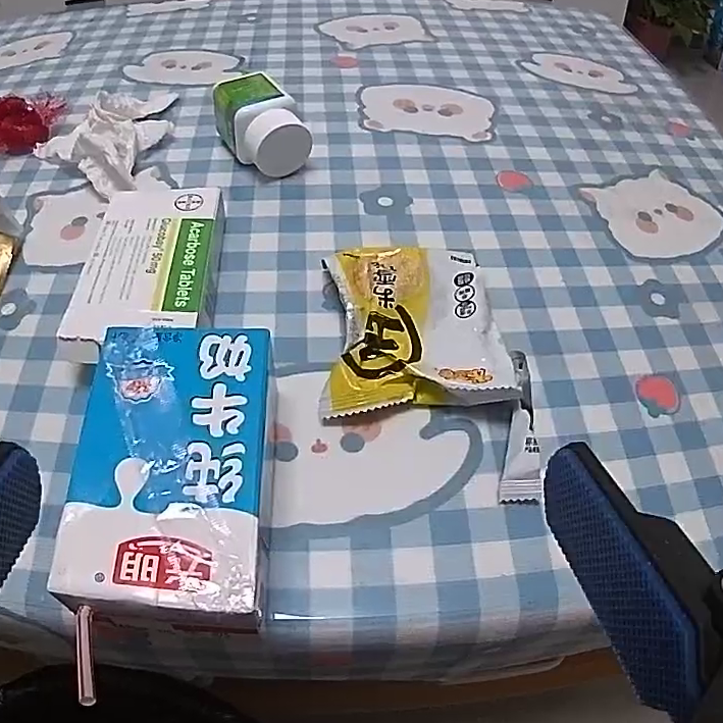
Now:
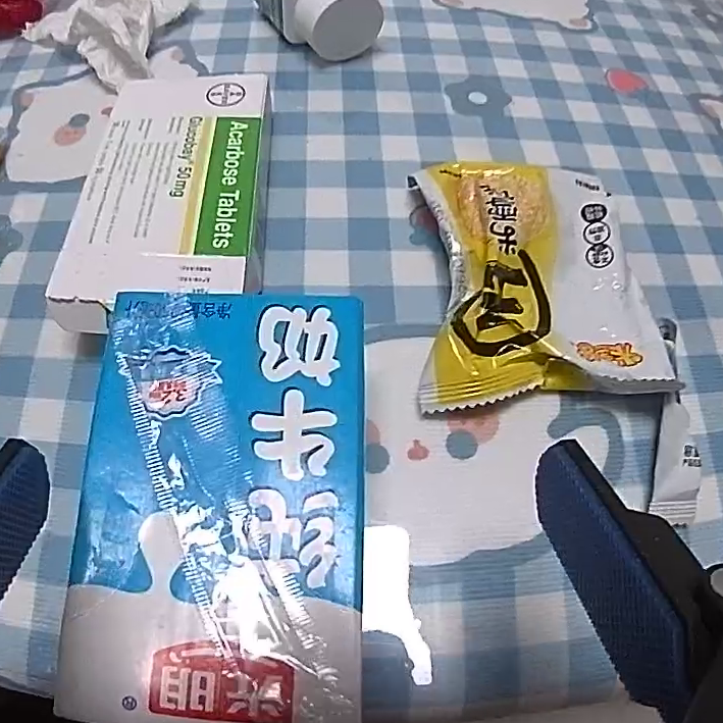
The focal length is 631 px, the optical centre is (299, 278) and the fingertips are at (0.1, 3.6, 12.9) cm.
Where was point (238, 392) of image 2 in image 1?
[184, 385]
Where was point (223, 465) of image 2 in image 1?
[171, 429]
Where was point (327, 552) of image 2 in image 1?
[237, 479]
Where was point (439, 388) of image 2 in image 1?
[332, 400]
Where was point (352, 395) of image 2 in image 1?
[258, 388]
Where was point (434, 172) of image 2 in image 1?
[339, 255]
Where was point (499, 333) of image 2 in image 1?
[378, 363]
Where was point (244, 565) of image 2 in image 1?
[181, 489]
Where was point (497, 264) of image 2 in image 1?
[377, 315]
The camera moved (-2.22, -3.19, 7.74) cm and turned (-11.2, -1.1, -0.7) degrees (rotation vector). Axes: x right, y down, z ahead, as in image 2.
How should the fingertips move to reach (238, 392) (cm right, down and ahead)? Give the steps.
Match in image 1: (184, 385)
Lens distortion: small
With the camera's turn undone = (184, 385) rotated by (11.2, 1.1, 0.7) degrees = (197, 259)
Shift in y = 259 - 392 = -133 px
Pixels from centre = 259 - 278 = -19 px
Depth = (focal length * move down - pixels from centre * move ahead) / shift = (631 * (-3.19) - (-19) * 7.74) / (-133) = (-2012.89 - (-147.06)) / (-133) = -1865.83 / (-133) = 14.0 cm
Right of the camera = (x - centre x) * depth / focal length = (238 - 299) * 14.0 / 631 = -1.4 cm
Down from the camera = (y - centre y) * depth / focal length = (392 - 278) * 14.0 / 631 = 2.5 cm
Offset = (right, down, depth) - fingertips = (-1.4, 2.5, 14.0) - (0.1, 3.6, 12.9) = (-1.5, -1.1, 1.1) cm
Would closing now pinch that exact spot? maybe
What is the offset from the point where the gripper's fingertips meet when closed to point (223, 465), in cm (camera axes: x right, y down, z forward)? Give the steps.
Match in image 1: (171, 429)
Lens distortion: small
With the camera's turn undone = (171, 429) rotated by (11.2, 1.1, 0.7) degrees = (186, 301)
Shift in y = 301 - 465 = -164 px
Pixels from centre = 301 - 278 = 23 px
Depth = (focal length * move down - pixels from centre * move ahead) / shift = (631 * (-3.19) - 23 * 7.74) / (-164) = (-2012.89 - 178.02) / (-164) = -2190.91 / (-164) = 13.4 cm
Right of the camera ~ -1.7 cm
Down from the camera ~ 4.1 cm
Offset = (right, down, depth) - fingertips = (-1.7, 4.1, 13.4) - (0.1, 3.6, 12.9) = (-1.8, 0.5, 0.5) cm
Would closing now pinch that exact spot? yes
